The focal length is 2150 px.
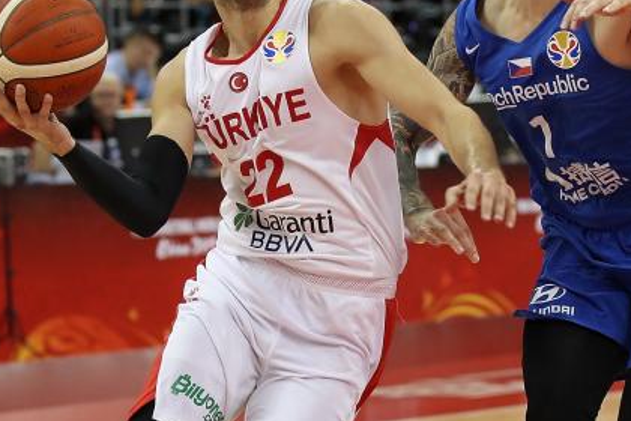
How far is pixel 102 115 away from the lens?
13.8 metres

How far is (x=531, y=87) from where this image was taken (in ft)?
18.8

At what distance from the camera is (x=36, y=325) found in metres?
12.9

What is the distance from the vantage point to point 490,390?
44.1 ft

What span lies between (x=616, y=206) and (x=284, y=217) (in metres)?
0.90

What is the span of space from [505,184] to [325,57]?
83cm

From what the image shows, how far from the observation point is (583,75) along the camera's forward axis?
18.5 feet

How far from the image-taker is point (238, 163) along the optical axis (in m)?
5.78

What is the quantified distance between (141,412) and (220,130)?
2.60ft

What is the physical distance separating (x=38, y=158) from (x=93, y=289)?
105cm

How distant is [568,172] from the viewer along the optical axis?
5799 mm

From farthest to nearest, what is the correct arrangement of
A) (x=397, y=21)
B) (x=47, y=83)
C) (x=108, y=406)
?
(x=397, y=21)
(x=108, y=406)
(x=47, y=83)

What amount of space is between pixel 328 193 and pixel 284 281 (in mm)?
263

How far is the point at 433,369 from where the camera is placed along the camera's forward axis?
575 inches

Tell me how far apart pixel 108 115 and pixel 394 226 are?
26.6ft

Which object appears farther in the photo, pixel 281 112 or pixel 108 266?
pixel 108 266

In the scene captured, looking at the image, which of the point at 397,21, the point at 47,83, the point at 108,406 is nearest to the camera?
the point at 47,83

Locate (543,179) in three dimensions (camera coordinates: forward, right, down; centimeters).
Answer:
(589, 62, -9)

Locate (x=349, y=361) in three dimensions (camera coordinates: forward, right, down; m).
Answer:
(5.76, 0.09, 0.40)

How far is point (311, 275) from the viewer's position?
18.8 ft

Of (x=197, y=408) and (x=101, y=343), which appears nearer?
(x=197, y=408)

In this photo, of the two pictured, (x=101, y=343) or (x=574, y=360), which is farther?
(x=101, y=343)

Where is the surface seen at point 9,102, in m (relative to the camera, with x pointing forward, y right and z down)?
(5.46, -0.76, -0.27)
